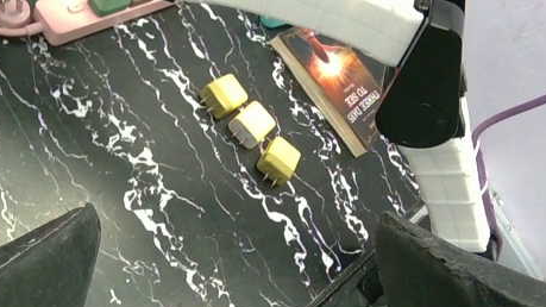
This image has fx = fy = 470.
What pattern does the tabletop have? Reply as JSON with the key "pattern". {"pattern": "white marble-like veins on a dark background"}
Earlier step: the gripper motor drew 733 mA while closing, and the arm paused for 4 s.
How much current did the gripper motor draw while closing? The gripper motor drew 733 mA while closing.
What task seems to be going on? Handling plug adapters
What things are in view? In view are three yellowish plug adapters, a book, part of a pink power strip, a white robot arm and dark gripper fingers on a dark veined tabletop.
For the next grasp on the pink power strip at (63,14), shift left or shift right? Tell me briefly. Hmm, left.
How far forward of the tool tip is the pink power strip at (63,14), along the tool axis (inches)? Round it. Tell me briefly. 14 in in the pointing direction.
